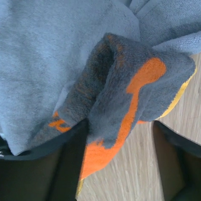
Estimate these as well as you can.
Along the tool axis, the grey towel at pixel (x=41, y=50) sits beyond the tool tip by 6.7 cm.
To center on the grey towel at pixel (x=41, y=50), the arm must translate left.
